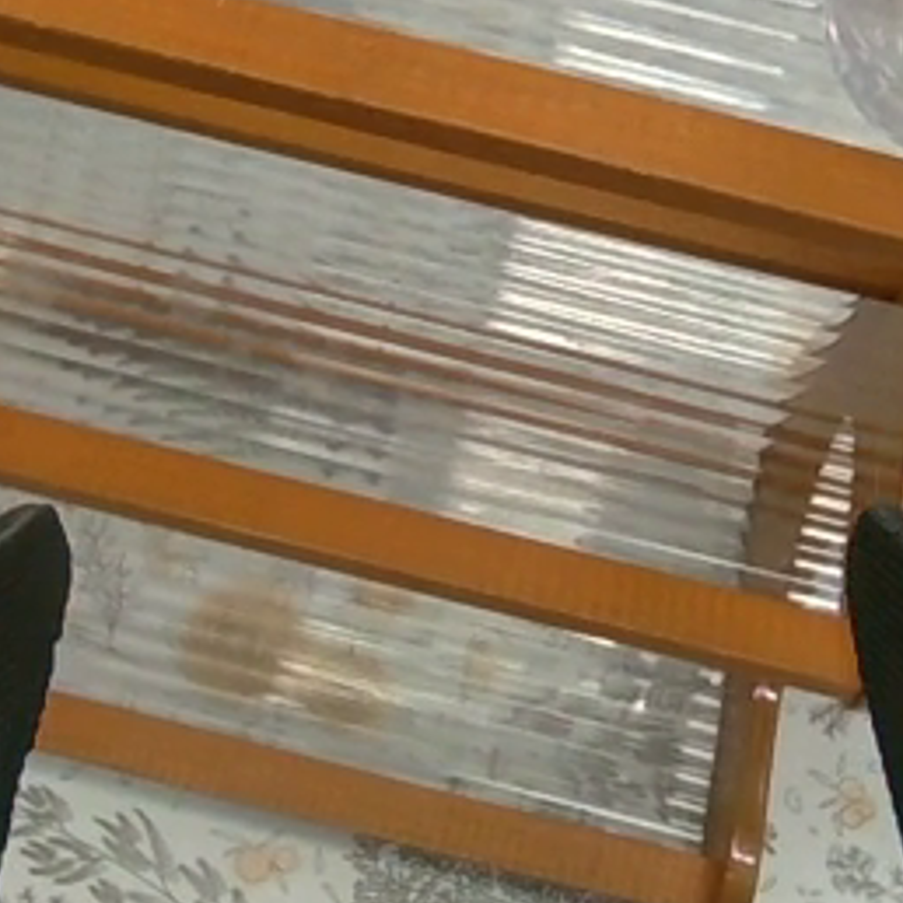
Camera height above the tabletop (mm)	497
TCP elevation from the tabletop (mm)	357
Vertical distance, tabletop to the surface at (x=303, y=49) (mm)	292
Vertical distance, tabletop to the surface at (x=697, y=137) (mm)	291
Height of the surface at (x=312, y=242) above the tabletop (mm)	0
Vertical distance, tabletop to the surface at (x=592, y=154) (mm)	291
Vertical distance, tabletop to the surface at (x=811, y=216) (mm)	291
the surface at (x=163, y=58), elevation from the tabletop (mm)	291
